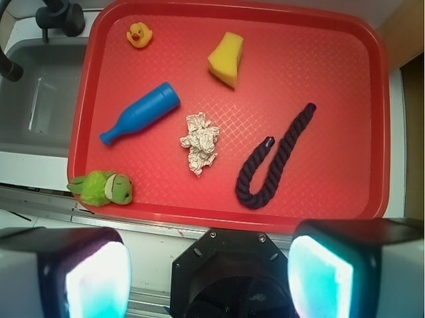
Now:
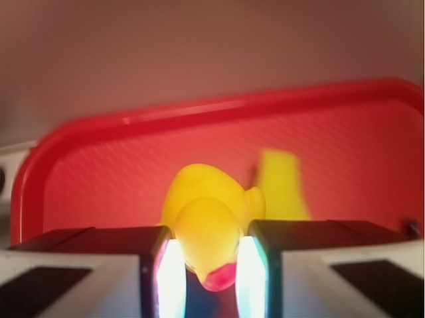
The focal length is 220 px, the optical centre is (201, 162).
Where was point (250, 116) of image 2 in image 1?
[231, 15]
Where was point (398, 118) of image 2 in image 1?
[338, 44]
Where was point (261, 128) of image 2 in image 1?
[236, 25]
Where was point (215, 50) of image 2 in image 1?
out of view
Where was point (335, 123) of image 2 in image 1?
[287, 34]
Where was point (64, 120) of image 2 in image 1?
out of view
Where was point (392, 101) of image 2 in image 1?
[340, 31]
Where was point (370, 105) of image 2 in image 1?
[320, 29]
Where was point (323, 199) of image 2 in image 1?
[257, 74]
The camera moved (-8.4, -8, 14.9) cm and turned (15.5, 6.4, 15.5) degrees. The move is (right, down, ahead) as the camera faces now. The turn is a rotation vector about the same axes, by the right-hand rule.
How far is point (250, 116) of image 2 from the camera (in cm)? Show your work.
Match in image 1: (231, 15)
Lens distortion: too large to triangulate
Depth by eye ≈ 20.2 cm
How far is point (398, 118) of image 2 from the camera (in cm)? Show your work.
Match in image 1: (338, 44)
Lens distortion: too large to triangulate
Depth by eye ≈ 21.0 cm
